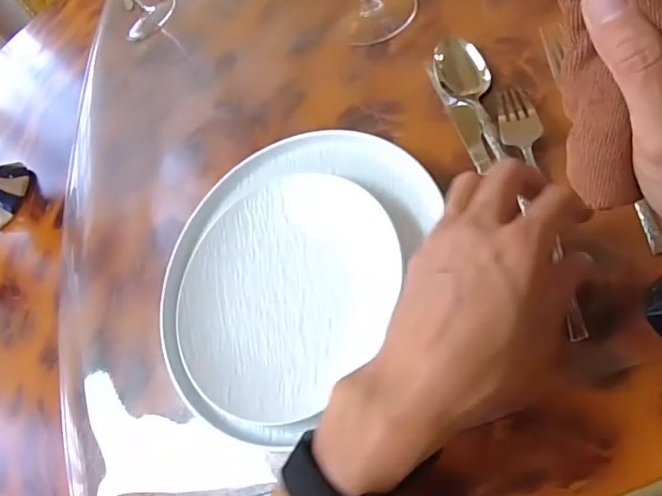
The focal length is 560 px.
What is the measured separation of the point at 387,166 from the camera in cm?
38.8

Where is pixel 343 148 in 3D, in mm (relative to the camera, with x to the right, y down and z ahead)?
(8, -74, 411)

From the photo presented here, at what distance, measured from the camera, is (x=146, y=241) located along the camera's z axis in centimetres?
49.4

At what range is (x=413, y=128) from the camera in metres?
0.417

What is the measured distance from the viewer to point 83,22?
81.5 cm

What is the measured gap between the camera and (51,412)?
1.585 feet

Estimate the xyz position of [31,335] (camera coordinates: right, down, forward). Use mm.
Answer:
(-330, 81, 532)

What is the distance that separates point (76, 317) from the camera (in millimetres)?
505

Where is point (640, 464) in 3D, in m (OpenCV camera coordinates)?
(0.172, 0.123, 0.261)

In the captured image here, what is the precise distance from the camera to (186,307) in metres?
0.403

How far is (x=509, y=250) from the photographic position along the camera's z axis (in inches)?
9.17

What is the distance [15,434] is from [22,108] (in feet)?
8.169

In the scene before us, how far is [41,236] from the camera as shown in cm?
59.2
